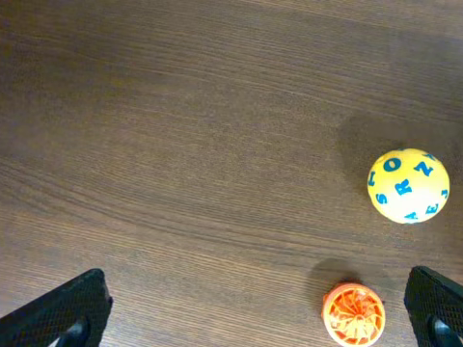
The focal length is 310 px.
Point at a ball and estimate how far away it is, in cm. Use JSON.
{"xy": [408, 183], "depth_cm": 24.9}
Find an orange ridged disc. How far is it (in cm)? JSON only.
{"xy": [352, 311], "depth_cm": 26.4}
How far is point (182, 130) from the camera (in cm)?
32.9
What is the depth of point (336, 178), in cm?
31.5
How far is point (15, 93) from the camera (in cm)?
34.2
